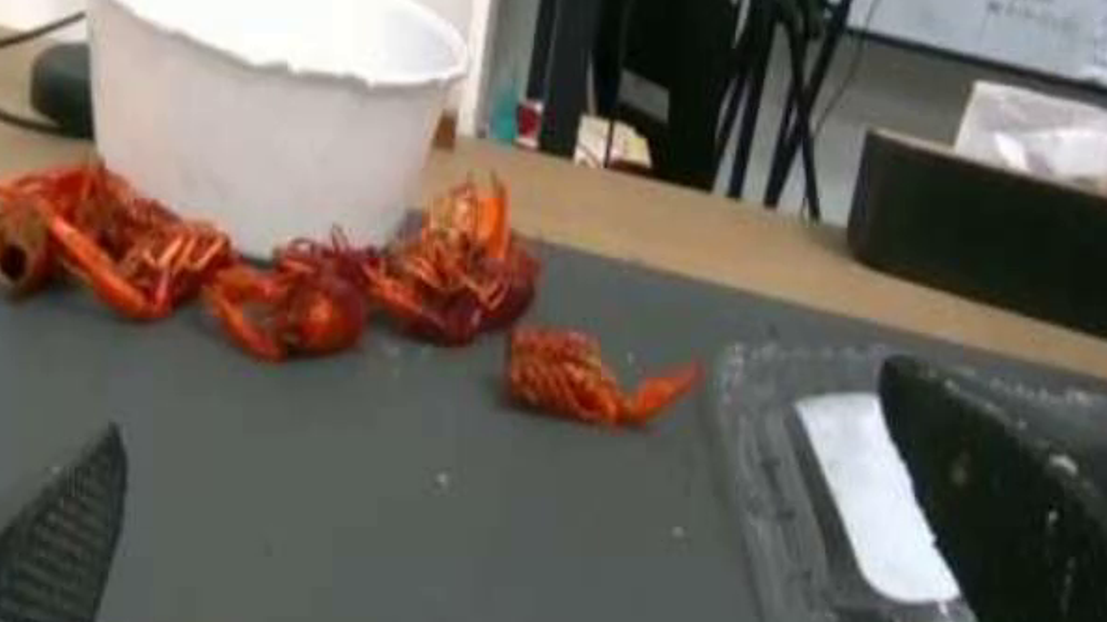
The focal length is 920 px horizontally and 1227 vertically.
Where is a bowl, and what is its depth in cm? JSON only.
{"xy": [269, 83], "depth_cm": 43.4}
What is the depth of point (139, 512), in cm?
30.3
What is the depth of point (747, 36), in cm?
239.9
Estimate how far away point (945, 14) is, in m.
2.391
